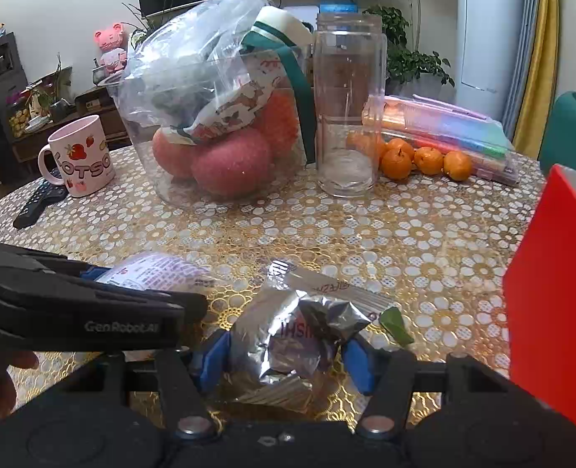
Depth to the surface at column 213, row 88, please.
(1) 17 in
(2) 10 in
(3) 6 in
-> (2) 10 in
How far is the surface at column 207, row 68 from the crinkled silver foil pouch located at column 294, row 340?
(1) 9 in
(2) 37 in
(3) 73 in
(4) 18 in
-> (1) 9 in
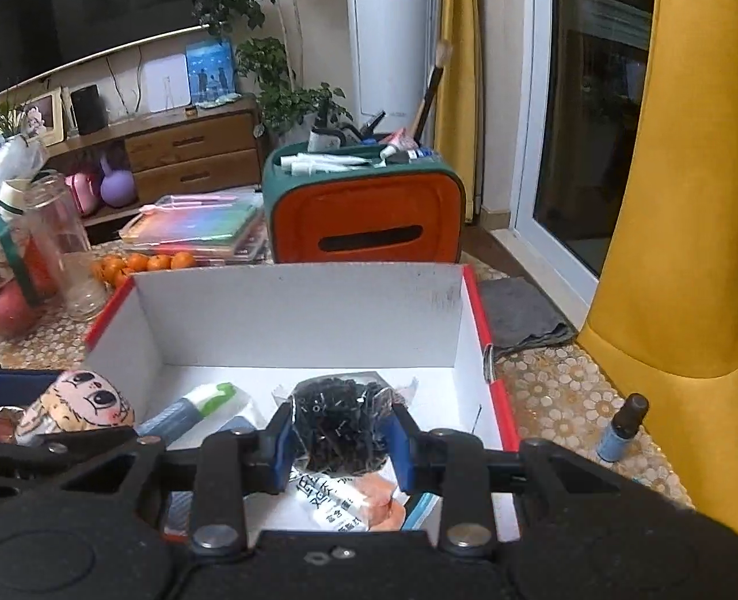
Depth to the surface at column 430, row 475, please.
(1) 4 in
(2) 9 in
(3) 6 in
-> (1) 4 in
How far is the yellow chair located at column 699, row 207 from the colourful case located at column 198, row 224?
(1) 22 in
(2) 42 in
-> (1) 22 in
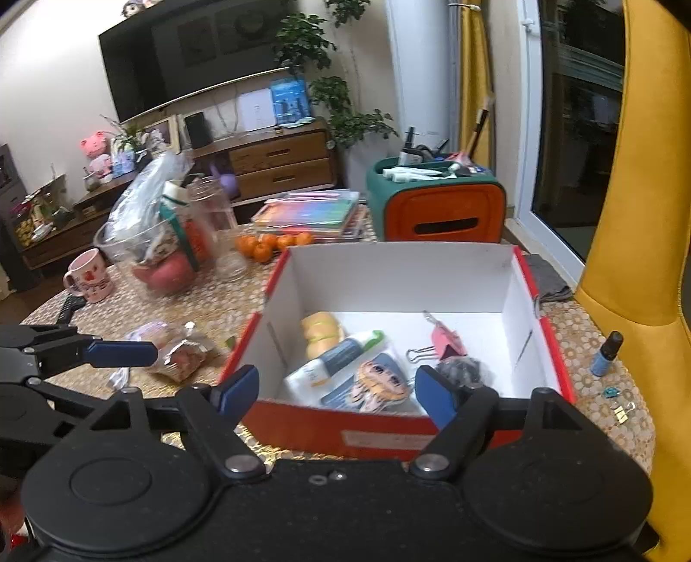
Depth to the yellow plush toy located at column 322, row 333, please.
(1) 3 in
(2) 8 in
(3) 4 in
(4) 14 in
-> (4) 14 in
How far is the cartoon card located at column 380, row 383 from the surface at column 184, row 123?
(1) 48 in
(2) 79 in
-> (2) 79 in
